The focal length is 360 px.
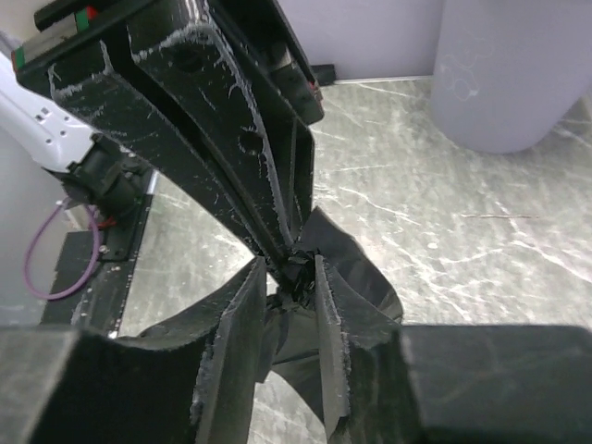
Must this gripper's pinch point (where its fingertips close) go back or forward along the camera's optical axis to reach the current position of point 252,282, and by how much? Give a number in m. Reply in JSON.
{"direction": "back", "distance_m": 0.036}

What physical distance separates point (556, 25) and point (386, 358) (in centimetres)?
45.6

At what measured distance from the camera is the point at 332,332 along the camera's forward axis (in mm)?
78

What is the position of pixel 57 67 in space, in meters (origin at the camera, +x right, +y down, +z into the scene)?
(-0.067, -0.042, 0.098)

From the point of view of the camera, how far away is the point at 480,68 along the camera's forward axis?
445 millimetres

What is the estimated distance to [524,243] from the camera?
1.617 ft

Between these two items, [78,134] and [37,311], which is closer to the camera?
[78,134]

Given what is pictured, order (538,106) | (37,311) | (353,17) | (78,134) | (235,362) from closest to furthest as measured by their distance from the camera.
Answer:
(235,362) < (78,134) < (538,106) < (37,311) < (353,17)

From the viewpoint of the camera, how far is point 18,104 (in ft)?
1.24

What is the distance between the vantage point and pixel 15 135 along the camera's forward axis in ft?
1.33

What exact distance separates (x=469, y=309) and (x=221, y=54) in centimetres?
46.3

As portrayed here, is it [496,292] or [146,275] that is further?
[146,275]

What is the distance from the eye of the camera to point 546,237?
0.49m

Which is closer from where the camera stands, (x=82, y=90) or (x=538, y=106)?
(x=82, y=90)

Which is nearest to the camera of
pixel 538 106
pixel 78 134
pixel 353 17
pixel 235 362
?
pixel 235 362

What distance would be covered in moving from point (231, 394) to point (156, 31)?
89 mm

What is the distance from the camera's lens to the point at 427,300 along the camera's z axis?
0.47m

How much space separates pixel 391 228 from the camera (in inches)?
20.64

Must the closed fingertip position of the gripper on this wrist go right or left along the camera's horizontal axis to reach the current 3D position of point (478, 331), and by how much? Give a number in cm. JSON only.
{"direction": "right", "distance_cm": 2.2}

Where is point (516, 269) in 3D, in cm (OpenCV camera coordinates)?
(28.4, 6.6, 47.8)

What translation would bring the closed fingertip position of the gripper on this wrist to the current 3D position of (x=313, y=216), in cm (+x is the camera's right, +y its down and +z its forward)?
(1.0, -2.0, 2.9)

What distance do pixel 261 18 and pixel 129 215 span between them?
0.52 m

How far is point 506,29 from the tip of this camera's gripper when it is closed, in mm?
393

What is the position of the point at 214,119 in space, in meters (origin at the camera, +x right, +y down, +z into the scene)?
(-0.027, -0.031, 0.112)

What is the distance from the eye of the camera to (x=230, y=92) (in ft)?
0.34

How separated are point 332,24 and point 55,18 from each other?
601 millimetres

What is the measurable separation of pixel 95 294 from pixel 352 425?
1.841 ft
